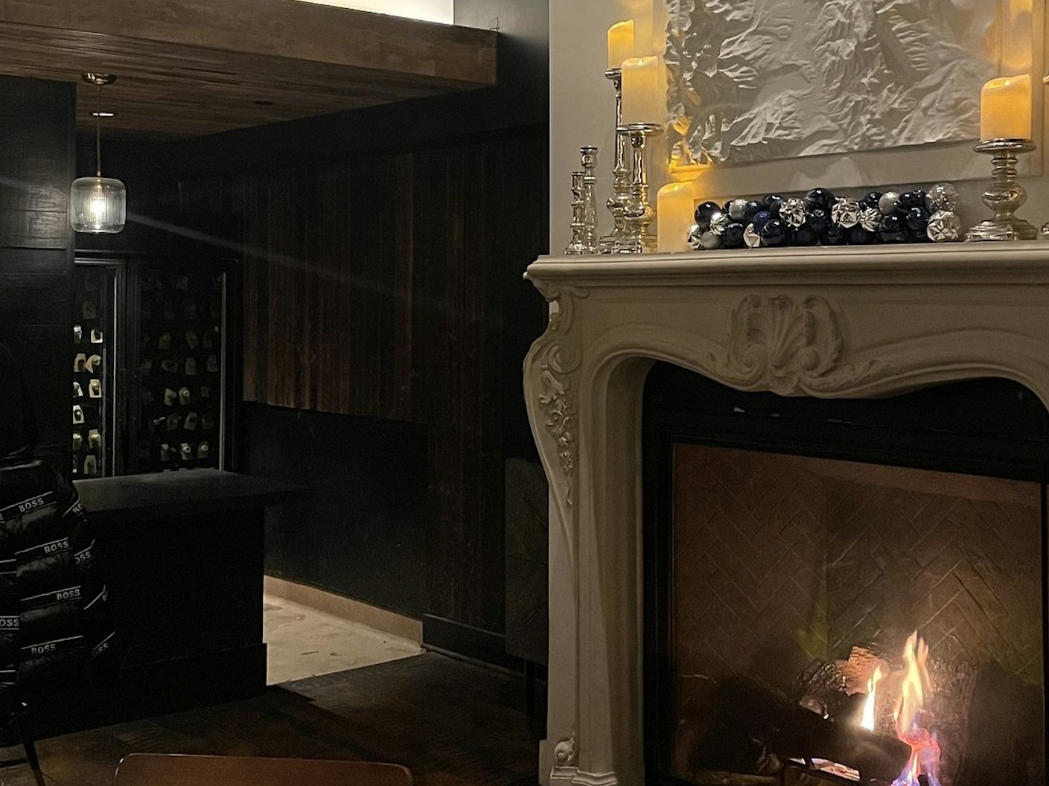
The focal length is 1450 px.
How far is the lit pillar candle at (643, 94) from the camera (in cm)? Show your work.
Edge pixels: (643, 56), (643, 123)
Real size ≈ 18.5 cm
Size in the image = 123 − 56 = 67 px
Depth = focal length × real size / size in the image = 1450 × 18.5 / 67 = 400.4 cm
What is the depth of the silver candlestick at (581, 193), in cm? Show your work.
Edge pixels: (582, 146), (582, 254)
Real size ≈ 31.0 cm
Size in the image = 254 − 146 = 108 px
Depth = focal length × real size / size in the image = 1450 × 31.0 / 108 = 416.2 cm
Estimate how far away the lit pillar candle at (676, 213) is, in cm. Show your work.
Edge pixels: (676, 181), (676, 251)
Real size ≈ 19.2 cm
Size in the image = 251 − 181 = 70 px
Depth = focal length × real size / size in the image = 1450 × 19.2 / 70 = 397.7 cm
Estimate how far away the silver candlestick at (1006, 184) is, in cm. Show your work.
Edge pixels: (1000, 138), (1000, 241)
Real size ≈ 22.0 cm
Size in the image = 241 − 138 = 103 px
Depth = focal length × real size / size in the image = 1450 × 22.0 / 103 = 309.7 cm
